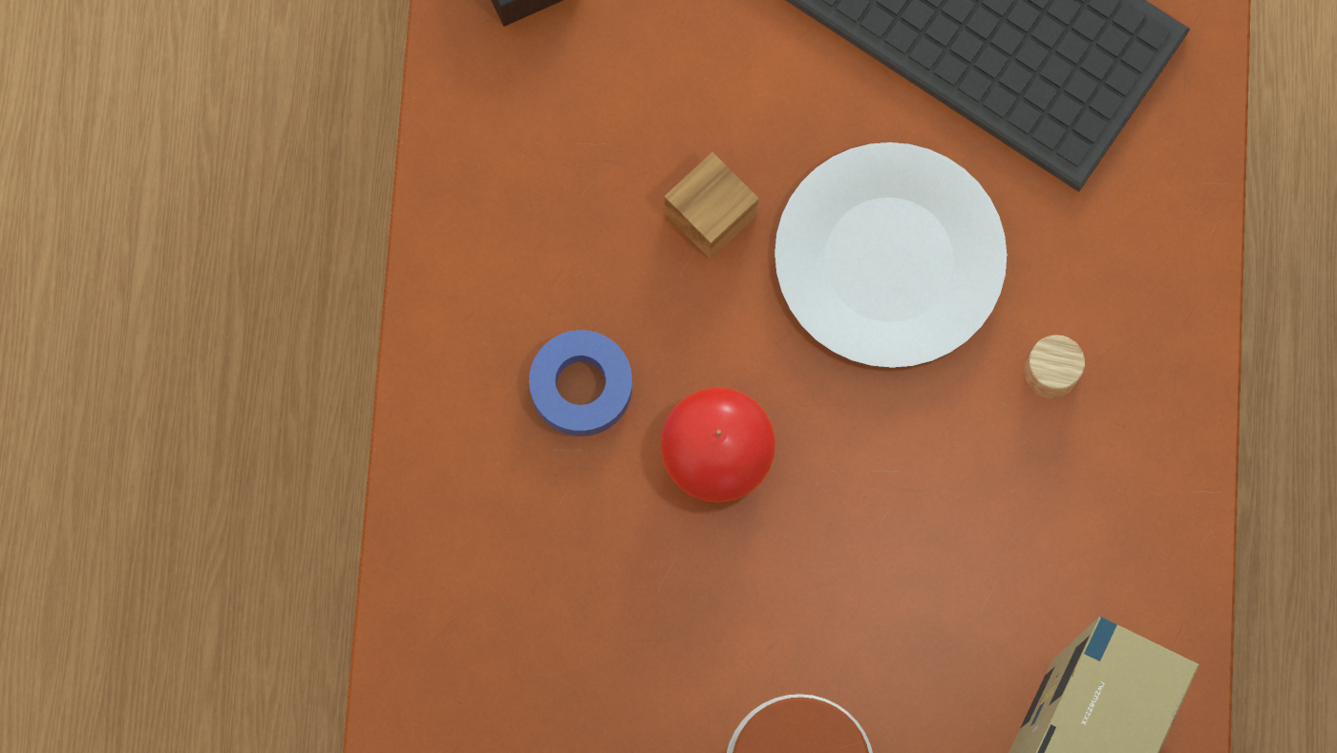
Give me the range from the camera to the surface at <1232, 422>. around 187 cm
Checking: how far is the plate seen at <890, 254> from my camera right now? around 189 cm
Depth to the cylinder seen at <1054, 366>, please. around 184 cm
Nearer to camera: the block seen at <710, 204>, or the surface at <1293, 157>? the block seen at <710, 204>
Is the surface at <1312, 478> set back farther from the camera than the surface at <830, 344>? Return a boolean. true
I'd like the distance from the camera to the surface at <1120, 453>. around 186 cm
